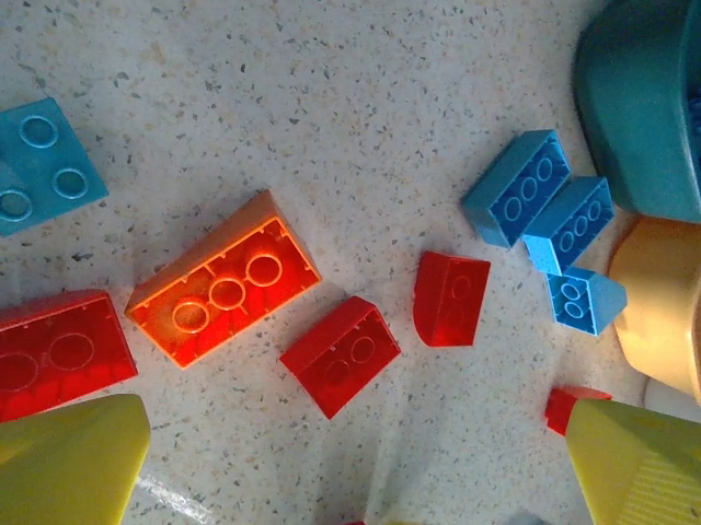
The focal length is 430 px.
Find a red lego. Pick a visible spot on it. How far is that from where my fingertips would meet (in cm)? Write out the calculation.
Where the fingertips would meet: pixel (356, 418), depth ≈ 9.3 cm
Red lego: pixel (336, 358), depth ≈ 19.2 cm
Forward = object depth − fingertip depth = 19.2 − 9.3 = 9.9 cm
Right of the fingertips ≈ -0.7 cm
Down from the fingertips ≈ 0.9 cm
Distance = √(forward² + right² + down²) = √(9.9² + (-0.7)² + 0.9²) = 10.0 cm
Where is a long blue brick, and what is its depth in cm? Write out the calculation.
Position in the image: (581, 212)
Edges: (534, 263), (607, 182)
Apparent size = √((607 − 534)² + (263 − 182)²) = 109 px
Real size ≈ 6.9 cm
Distance = focal length × real size / apparent size = 430 × 6.9 / 109 = 27.2 cm
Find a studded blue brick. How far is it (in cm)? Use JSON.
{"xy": [49, 177], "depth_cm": 12.7}
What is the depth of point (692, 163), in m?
0.230
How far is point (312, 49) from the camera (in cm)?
17.9
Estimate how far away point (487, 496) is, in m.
0.312
